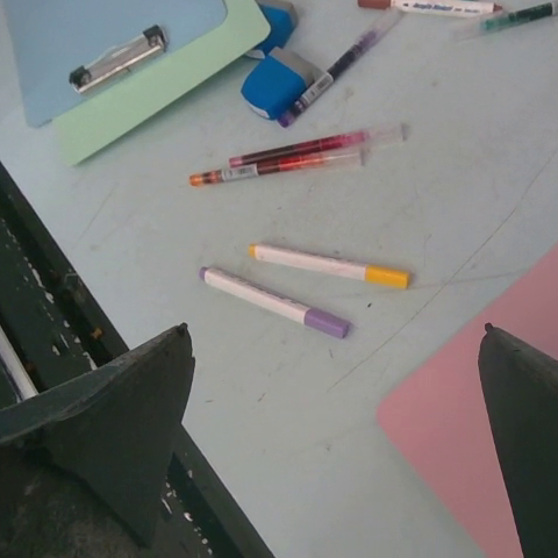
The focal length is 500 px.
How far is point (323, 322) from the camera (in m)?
0.354
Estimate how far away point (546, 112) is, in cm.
38.0
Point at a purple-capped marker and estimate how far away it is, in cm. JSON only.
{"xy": [309, 316], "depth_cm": 35.6}
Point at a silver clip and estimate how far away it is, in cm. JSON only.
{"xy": [128, 55], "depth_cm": 45.6}
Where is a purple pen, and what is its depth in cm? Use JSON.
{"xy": [385, 23], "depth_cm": 43.1}
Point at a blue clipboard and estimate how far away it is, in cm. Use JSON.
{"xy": [66, 31], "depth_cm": 49.3}
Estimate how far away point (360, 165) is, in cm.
39.5
